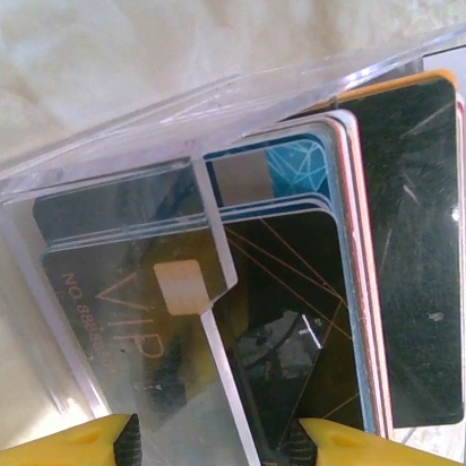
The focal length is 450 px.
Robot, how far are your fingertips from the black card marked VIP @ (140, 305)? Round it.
0.03 meters
